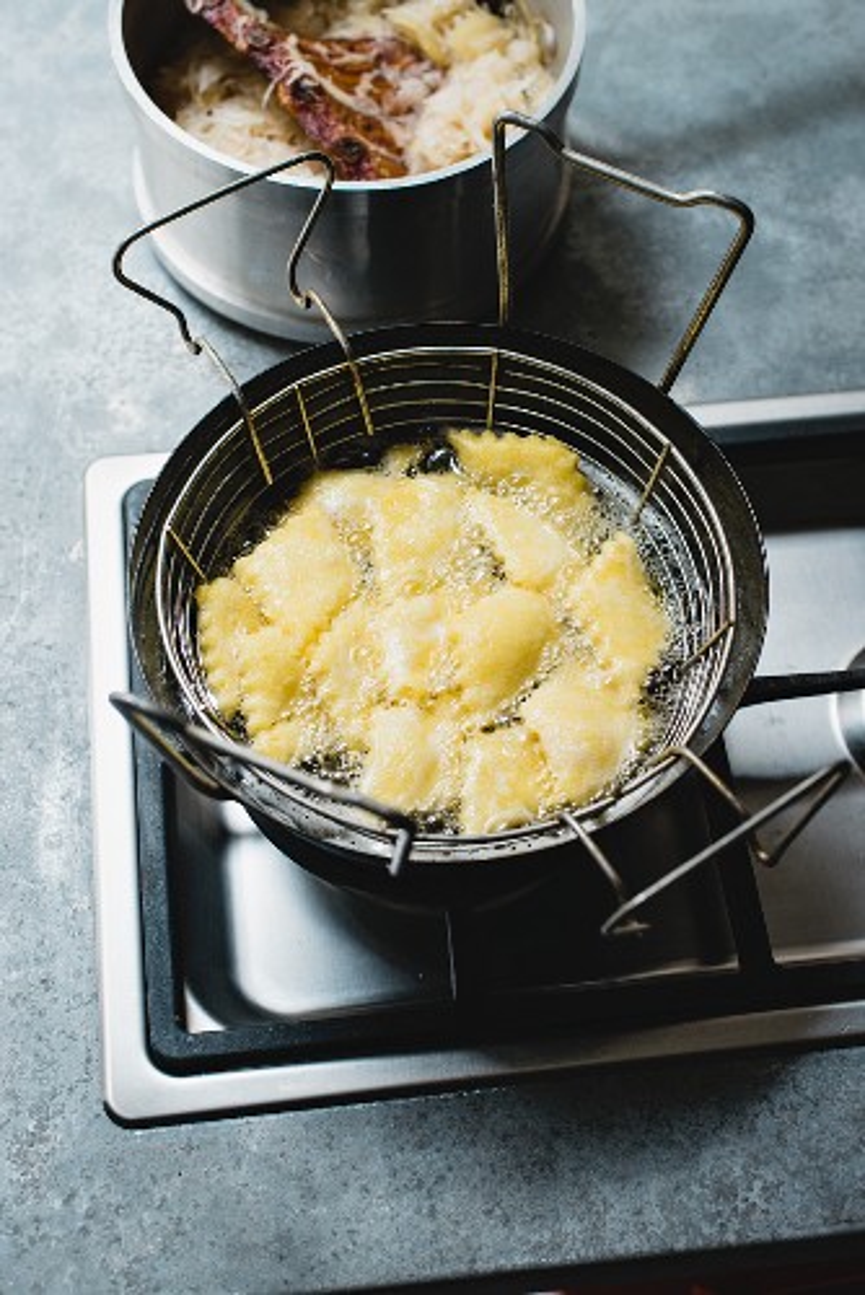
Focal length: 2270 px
**How broad is the basket handle at pixel column 622, row 185? Reply in plain English.**
Measured across, the basket handle at pixel column 622, row 185 comes to 10.0 cm.

**Guess how far the basket handle at pixel column 622, row 185 is from the lens. Reply in plain English.**
Measured from the camera, the basket handle at pixel column 622, row 185 is 87.0 cm away.

**Depth estimate for the fried dough piece at pixel column 620, row 612, please. Reply in plain English.**
As far as I can tell, the fried dough piece at pixel column 620, row 612 is 93.8 cm from the camera.

**Work out how far the fried dough piece at pixel column 620, row 612 is from the basket handle at pixel column 622, row 185. Reply in plain English.**
Measured point to point, the fried dough piece at pixel column 620, row 612 and the basket handle at pixel column 622, row 185 are 17.6 cm apart.

